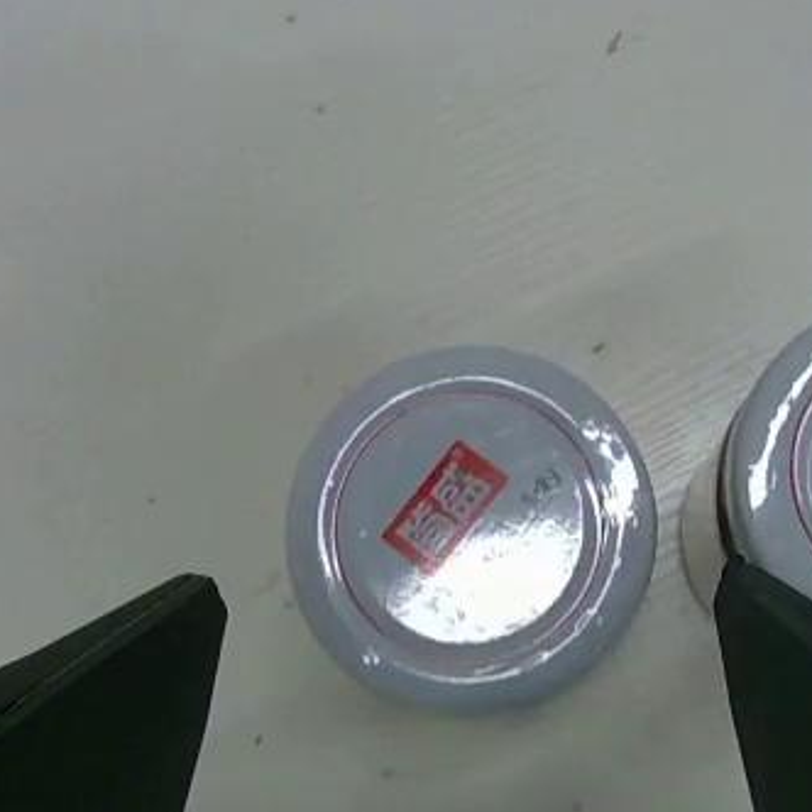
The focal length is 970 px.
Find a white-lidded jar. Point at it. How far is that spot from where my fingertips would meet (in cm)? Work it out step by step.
Where the fingertips would meet: at (466, 593), depth ≈ 14.9 cm
White-lidded jar: at (470, 507), depth ≈ 15.7 cm
Ahead = object depth − fingertip depth = 15.7 − 14.9 = 0.8 cm
Right of the fingertips ≈ 0.0 cm
Down from the fingertips ≈ -1.3 cm
Straight-line distance = √(ahead² + right² + down²) = √(0.8² + 0.0² + (-1.3)²) = 1.5 cm
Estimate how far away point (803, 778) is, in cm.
11.0
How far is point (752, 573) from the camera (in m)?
0.140
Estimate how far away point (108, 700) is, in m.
0.108
